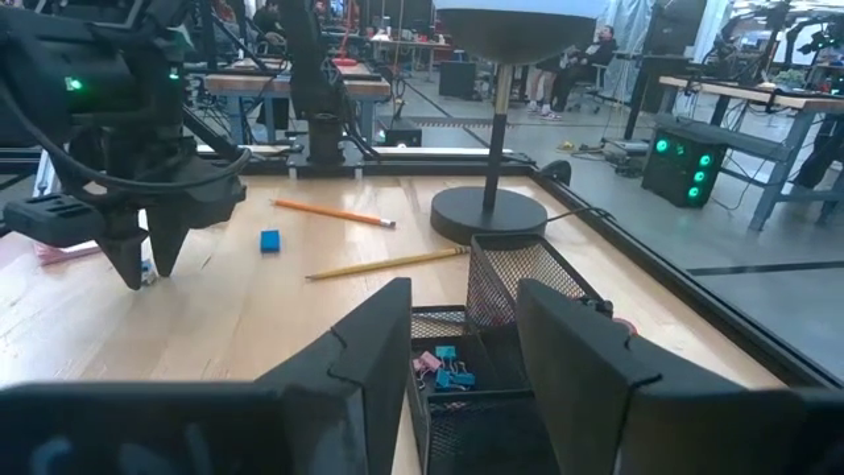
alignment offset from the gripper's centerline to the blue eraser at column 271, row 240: 179 millimeters to the left / 117 millimeters down.
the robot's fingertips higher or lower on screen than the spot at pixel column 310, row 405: Higher.
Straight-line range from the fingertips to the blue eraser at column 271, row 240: 414 millimeters.
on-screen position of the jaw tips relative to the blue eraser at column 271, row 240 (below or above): Below.
